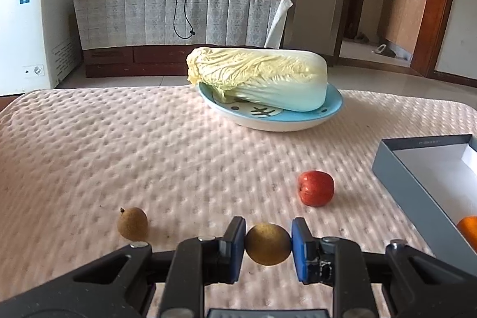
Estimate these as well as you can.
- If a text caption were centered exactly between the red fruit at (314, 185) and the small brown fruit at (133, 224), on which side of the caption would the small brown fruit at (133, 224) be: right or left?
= left
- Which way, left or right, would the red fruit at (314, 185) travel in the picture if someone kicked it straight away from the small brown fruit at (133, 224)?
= right
